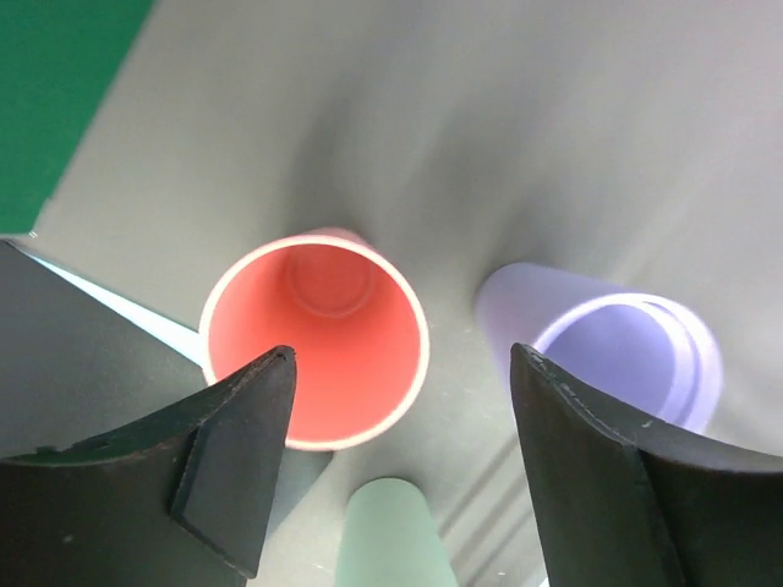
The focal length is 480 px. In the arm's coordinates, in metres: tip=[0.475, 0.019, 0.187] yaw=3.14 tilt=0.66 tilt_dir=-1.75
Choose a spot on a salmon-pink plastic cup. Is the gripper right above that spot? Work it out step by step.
Salmon-pink plastic cup: pixel (316, 292)
Where the gripper would land: (369, 267)
Error right in the image ≈ -0.035 m
Error up in the image ≈ -0.016 m
Image right, in the arm's axes = (cos(yaw), sin(yaw)) = (cos(3.14), sin(3.14)) = (-1.000, 0.002)
Image up, in the arm's axes = (-sin(yaw), cos(yaw)) = (-0.002, -1.000)
Move = error right × image right + error up × image up = -0.035 × (-1.000, 0.002) + (-0.016) × (-0.002, -1.000) = (0.035, 0.016) m
Goal = tip + move = (0.475, 0.019) + (0.035, 0.016) = (0.510, 0.035) m
Distance to move = √(0.035² + 0.016²) = 0.038 m
Lined up (within 0.02 m)? 0.038 ≥ 0.02, so no
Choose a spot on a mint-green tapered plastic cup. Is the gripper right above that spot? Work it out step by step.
Mint-green tapered plastic cup: pixel (389, 547)
Where the gripper would land: (369, 267)
Error right in the image ≈ 0.003 m
Error up in the image ≈ -0.154 m
Image right, in the arm's axes = (cos(yaw), sin(yaw)) = (cos(3.14), sin(3.14)) = (-1.000, 0.002)
Image up, in the arm's axes = (-sin(yaw), cos(yaw)) = (-0.002, -1.000)
Move = error right × image right + error up × image up = 0.003 × (-1.000, 0.002) + (-0.154) × (-0.002, -1.000) = (-0.003, 0.154) m
Goal = tip + move = (0.475, 0.019) + (-0.003, 0.154) = (0.472, 0.173) m
Distance to move = √((-0.003)² + 0.154²) = 0.154 m
Lined up (within 0.02 m)? 0.154 ≥ 0.02, so no
